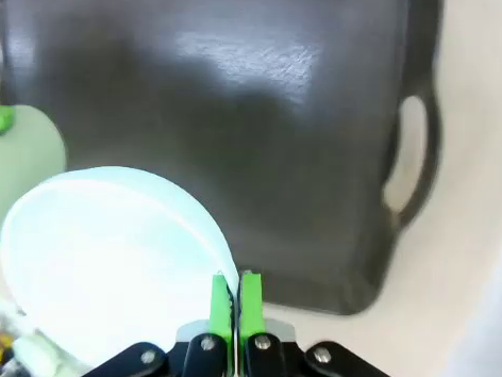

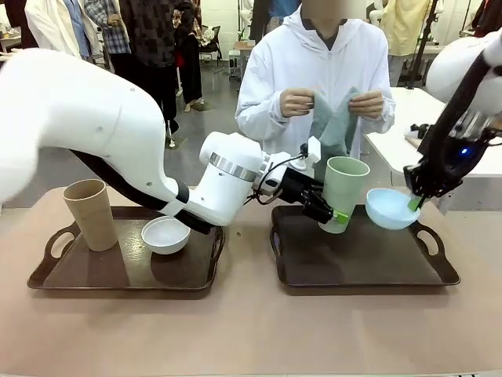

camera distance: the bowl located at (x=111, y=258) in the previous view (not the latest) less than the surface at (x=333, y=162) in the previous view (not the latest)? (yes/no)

yes

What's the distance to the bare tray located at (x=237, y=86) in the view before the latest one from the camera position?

27.3 cm

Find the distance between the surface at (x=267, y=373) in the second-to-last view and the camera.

9.2 cm

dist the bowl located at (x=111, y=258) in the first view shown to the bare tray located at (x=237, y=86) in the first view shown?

15.5 cm

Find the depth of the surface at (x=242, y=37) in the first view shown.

25.5 cm

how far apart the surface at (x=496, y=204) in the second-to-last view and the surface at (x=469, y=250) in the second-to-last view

4.7 cm

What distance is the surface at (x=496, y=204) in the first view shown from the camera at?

27.1 cm

